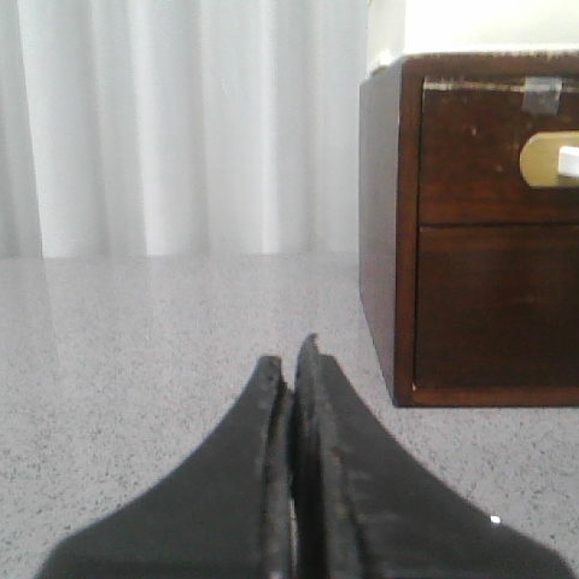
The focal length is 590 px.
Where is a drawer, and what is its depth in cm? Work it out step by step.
Pixel: (537, 314)
Edges: (548, 226), (548, 403)
Apparent span = 403 - 226 = 177 px
Actual span ≈ 11.1 cm
Depth = focal length × actual span / apparent span = 590 × 11.1 / 177 = 37.0 cm
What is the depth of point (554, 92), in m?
0.325
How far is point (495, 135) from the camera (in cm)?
33.1
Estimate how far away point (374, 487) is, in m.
0.072
